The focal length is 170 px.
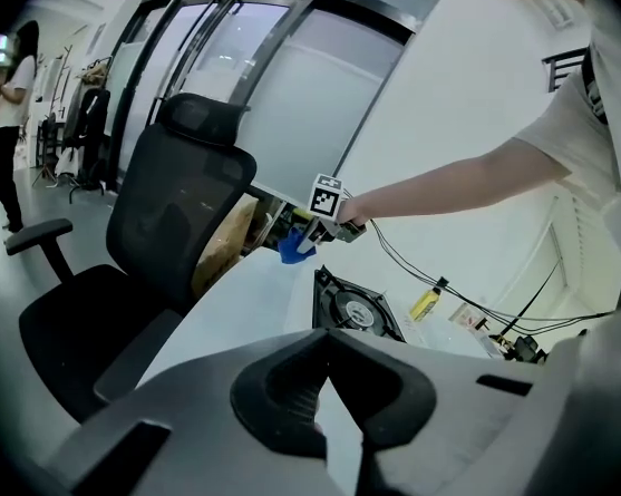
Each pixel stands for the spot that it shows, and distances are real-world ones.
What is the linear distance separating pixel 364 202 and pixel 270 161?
120.1 centimetres

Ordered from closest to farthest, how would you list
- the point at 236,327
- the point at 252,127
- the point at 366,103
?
the point at 236,327 < the point at 366,103 < the point at 252,127

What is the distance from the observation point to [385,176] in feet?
3.092

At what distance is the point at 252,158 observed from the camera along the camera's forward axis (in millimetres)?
454

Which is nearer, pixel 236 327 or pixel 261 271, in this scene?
pixel 236 327

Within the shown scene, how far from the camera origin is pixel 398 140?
847 mm

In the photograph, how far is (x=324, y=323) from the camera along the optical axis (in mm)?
268

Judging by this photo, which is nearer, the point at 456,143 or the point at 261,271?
the point at 261,271

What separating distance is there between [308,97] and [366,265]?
138.1 cm

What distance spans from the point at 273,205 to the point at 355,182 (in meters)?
0.930

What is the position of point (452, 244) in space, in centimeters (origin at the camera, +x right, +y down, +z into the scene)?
(109.7, -2.8, 105.0)

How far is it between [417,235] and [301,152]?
108.3 cm

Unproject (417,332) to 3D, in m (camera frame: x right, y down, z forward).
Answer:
(0.259, 0.210, 0.338)

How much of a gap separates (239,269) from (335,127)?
1.250m

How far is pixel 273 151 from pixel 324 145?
0.411 metres

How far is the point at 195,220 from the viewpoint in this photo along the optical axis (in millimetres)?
446

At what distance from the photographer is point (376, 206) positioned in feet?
1.082

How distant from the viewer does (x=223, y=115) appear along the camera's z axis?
1.356 ft

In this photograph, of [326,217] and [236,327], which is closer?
[236,327]

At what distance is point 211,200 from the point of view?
0.449m

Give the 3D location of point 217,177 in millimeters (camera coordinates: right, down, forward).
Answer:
(-275, -205, 449)

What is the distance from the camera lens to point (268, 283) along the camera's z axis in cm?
42.2

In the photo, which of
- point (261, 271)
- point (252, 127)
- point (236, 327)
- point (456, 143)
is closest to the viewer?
point (236, 327)
